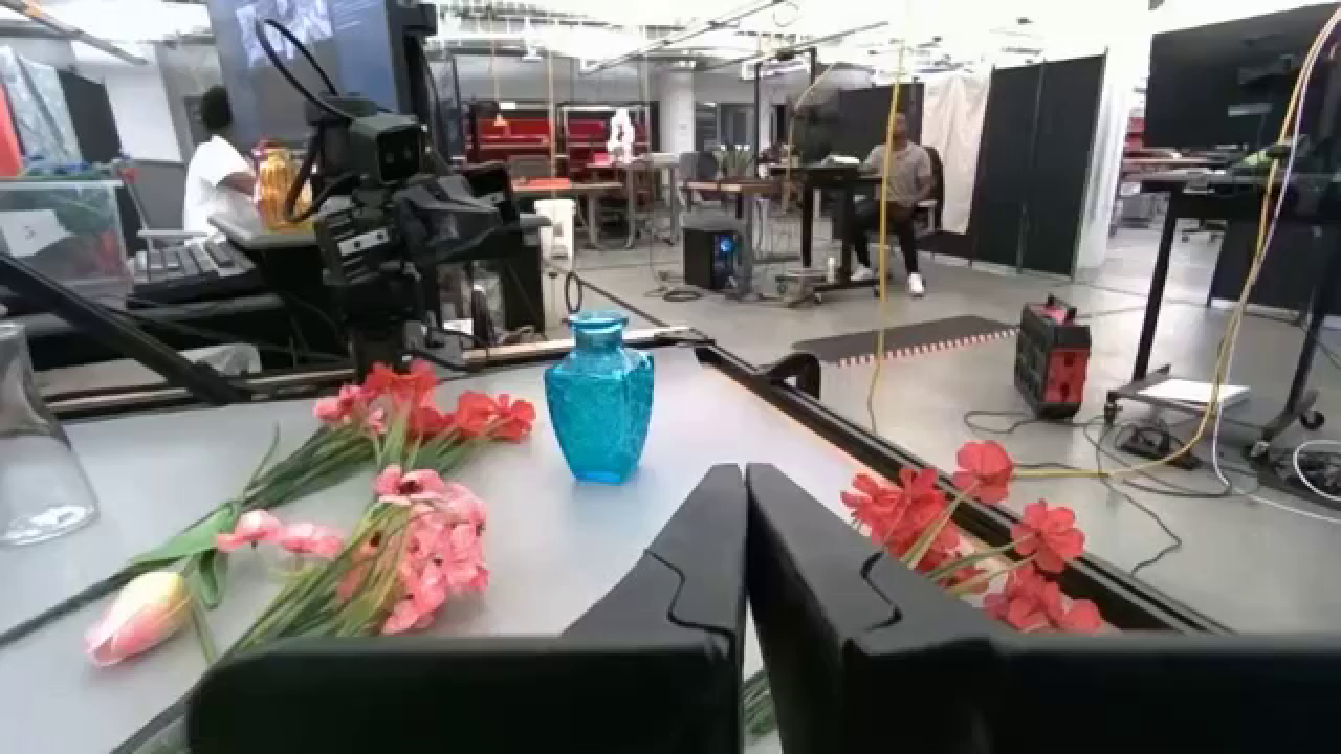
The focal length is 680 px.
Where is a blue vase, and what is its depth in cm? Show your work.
Position in the image: (598, 384)
Edge pixels: (599, 313), (599, 480)
Size in the image = 480 - 313 = 167 px
True size ≈ 13.3 cm
Distance from the camera = focal length * true size / size in the image = 680 * 13.3 / 167 = 54.2 cm
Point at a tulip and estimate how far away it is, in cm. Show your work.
Position in the image: (147, 614)
Edge pixels: (115, 596), (161, 642)
Size in the image = sqrt((161 - 115)^2 + (642 - 596)^2) = 65 px
True size ≈ 3.3 cm
Distance from the camera = focal length * true size / size in the image = 680 * 3.3 / 65 = 34.5 cm
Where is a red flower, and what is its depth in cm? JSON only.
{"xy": [1044, 535], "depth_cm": 34.3}
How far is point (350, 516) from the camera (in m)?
0.485
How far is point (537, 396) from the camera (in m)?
0.730
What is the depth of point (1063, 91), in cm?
522.6
